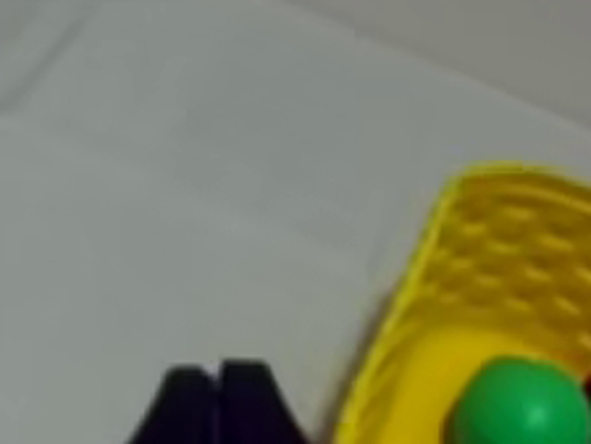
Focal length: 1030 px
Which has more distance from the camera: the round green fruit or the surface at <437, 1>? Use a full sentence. Between the surface at <437, 1> and the round green fruit, the one lying at greater depth is the surface at <437, 1>.
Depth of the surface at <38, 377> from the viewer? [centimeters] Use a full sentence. The depth of the surface at <38, 377> is 43.8 centimeters.
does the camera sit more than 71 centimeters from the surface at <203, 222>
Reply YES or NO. NO
